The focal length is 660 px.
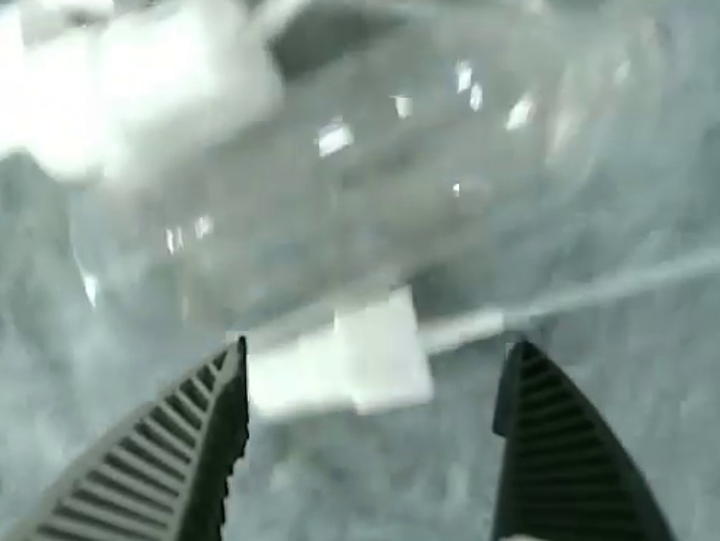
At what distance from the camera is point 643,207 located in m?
0.14

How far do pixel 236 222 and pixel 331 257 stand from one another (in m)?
0.02

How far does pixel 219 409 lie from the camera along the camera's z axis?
0.357 feet

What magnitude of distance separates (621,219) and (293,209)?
6.8 centimetres

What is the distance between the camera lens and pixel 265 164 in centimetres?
14.1

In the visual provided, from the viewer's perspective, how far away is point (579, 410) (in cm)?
11.0

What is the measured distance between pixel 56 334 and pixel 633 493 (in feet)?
0.40

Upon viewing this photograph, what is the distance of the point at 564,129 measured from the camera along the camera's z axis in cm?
13.9

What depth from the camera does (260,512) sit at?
0.499ft

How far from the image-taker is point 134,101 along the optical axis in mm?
123

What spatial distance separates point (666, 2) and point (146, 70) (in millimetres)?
102

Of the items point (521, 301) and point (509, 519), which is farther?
point (521, 301)

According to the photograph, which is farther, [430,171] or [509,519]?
[430,171]

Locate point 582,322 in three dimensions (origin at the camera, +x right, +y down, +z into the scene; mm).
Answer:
(47, 11, 144)

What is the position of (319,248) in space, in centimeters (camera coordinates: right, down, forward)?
(-0.9, -0.5, 14.3)

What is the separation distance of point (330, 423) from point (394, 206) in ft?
0.17

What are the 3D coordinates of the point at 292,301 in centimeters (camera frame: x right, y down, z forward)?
(-1.5, 0.7, 14.5)

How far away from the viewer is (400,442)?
0.15m

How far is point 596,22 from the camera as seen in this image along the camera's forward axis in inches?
5.35

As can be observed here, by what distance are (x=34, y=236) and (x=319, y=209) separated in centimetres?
6.5

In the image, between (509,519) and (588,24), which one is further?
(588,24)
